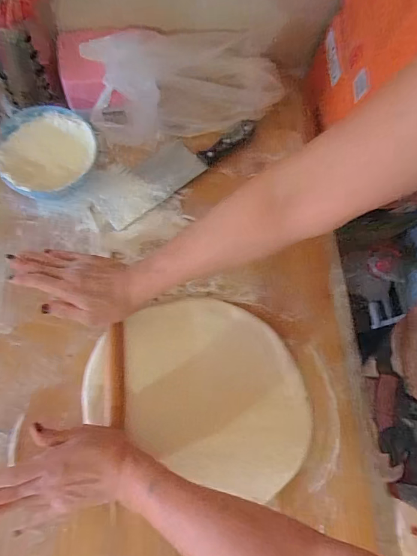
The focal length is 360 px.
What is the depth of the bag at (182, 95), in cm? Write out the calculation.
Edges: (91, 117), (284, 90)
Physical span ≈ 31.8 cm
Apparent span = √((284 - 91)² + (117 - 90)²) = 195 px
Depth = focal length · physical span / apparent span = 360 · 31.8 / 195 = 58.7 cm
